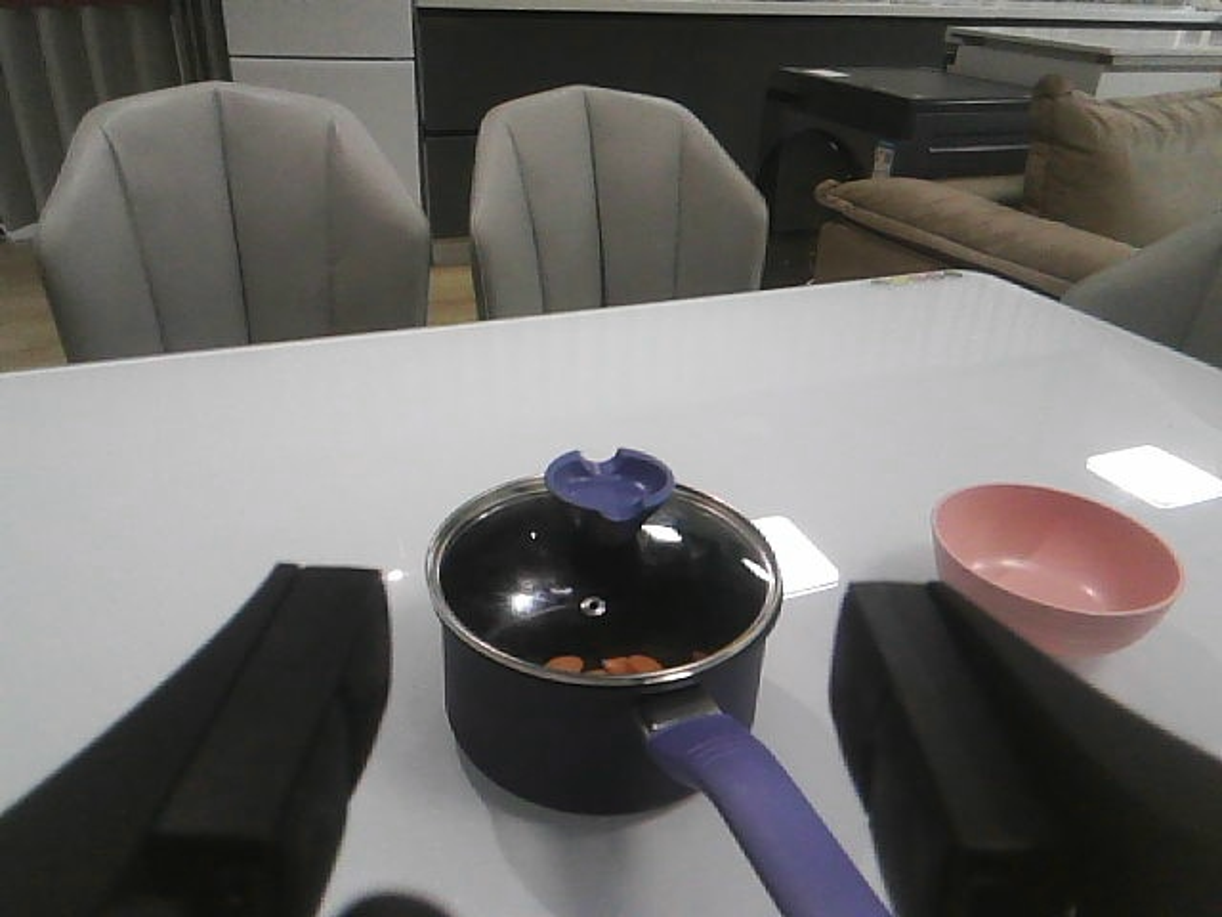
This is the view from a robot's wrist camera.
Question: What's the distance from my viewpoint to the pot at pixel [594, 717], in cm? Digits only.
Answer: 39.2

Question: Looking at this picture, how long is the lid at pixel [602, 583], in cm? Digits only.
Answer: 16.8

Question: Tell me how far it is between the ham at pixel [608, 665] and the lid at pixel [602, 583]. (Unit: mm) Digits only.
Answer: 45

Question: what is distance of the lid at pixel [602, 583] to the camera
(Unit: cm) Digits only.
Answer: 43.5

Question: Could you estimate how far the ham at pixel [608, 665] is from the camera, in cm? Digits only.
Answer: 40.0

